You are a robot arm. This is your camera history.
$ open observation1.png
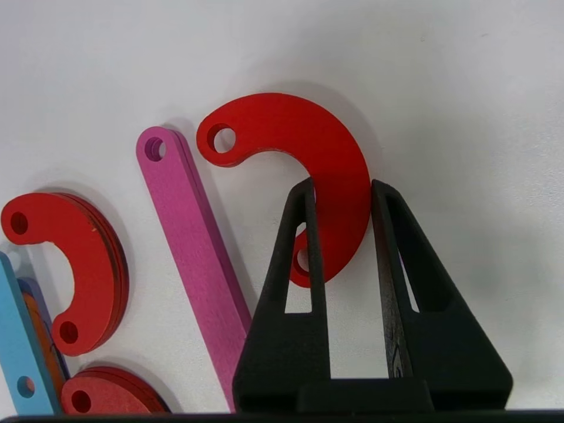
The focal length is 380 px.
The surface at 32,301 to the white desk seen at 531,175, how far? 202 millimetres
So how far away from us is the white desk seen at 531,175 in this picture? 107 millimetres
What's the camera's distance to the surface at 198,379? 152 millimetres
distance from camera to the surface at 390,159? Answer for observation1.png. 121 millimetres
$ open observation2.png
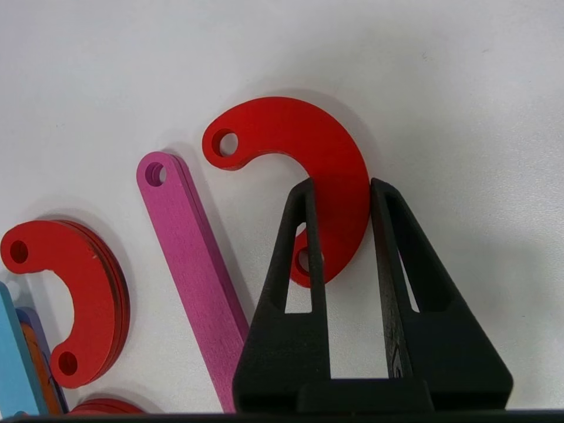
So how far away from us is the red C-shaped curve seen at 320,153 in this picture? 115 millimetres
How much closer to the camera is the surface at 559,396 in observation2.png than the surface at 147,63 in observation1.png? 53 millimetres
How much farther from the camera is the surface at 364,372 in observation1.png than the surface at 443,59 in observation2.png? 21 millimetres
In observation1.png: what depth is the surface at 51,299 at 176 millimetres
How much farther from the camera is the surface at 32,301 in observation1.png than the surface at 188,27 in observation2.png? 38 millimetres
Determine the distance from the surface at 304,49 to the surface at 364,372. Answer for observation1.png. 113 millimetres
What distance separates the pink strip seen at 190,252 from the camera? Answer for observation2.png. 133 millimetres
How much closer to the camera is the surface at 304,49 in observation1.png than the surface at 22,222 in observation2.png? 37 millimetres
